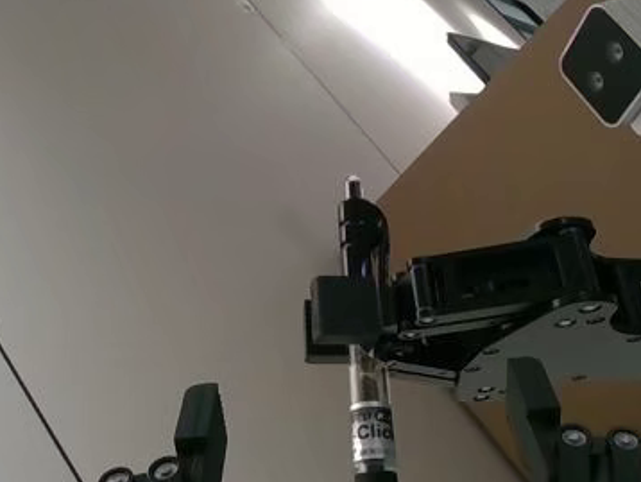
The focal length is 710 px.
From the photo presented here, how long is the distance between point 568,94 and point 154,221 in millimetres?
552

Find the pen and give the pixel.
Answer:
(369, 411)

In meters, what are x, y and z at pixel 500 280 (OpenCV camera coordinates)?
(0.050, 0.011, 0.198)

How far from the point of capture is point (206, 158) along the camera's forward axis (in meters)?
1.068

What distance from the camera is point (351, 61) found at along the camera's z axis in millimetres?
1717

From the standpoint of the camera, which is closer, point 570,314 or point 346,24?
point 570,314

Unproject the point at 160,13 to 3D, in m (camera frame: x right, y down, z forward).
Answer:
(-0.299, -0.423, 1.282)

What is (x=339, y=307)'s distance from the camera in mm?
196

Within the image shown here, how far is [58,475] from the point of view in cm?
62.1

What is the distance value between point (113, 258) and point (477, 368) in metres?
0.647

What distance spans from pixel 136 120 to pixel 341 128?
0.552 metres

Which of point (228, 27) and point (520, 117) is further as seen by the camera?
point (228, 27)

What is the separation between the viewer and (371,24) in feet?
6.718

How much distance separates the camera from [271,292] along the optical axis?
960mm

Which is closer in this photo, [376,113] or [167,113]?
[167,113]

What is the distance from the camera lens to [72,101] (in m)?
0.950

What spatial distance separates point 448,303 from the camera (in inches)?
7.63

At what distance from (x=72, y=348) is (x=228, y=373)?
184 mm
